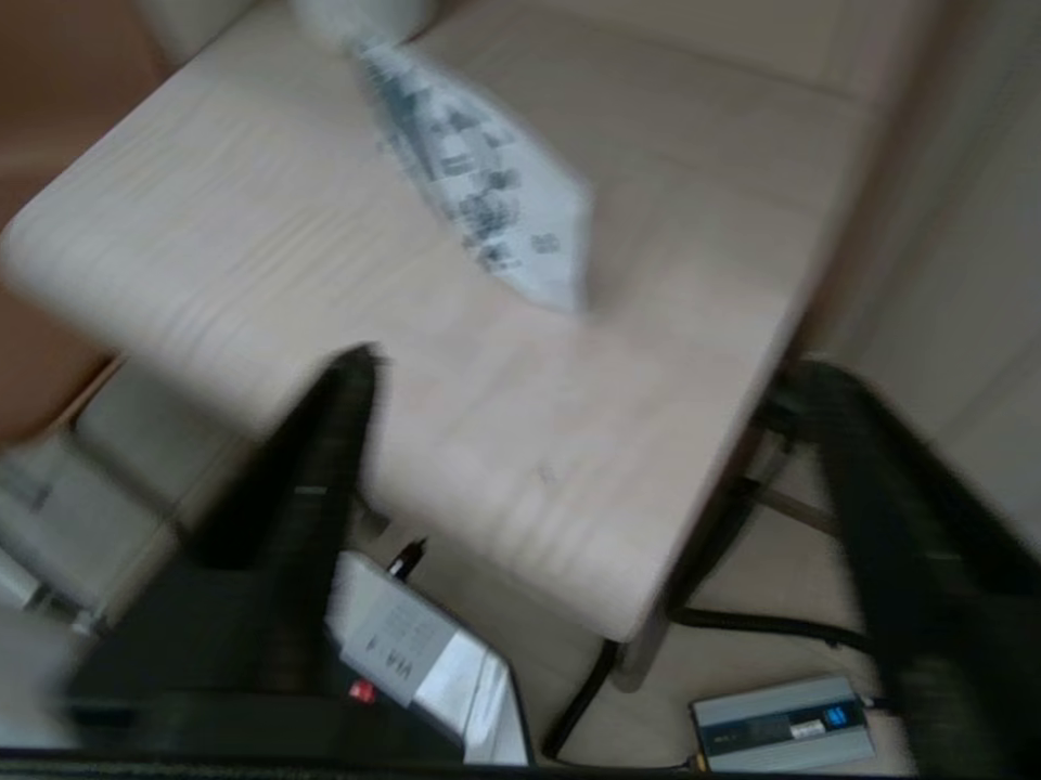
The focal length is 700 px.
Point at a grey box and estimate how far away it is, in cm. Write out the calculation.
Position in the image: (784, 719)
Edges: (698, 747), (865, 713)
Size in pixels = sqrt((865 - 698)**2 + (747 - 713)**2) = 170 px
Actual size ~ 23.8 cm
Depth = focal length * actual size / size in pixels = 700 * 23.8 / 170 = 98.0 cm
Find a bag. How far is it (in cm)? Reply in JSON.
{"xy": [487, 195], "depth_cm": 36.3}
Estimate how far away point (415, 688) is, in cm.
80.0
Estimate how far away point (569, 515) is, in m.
0.321
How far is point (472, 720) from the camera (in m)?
0.778
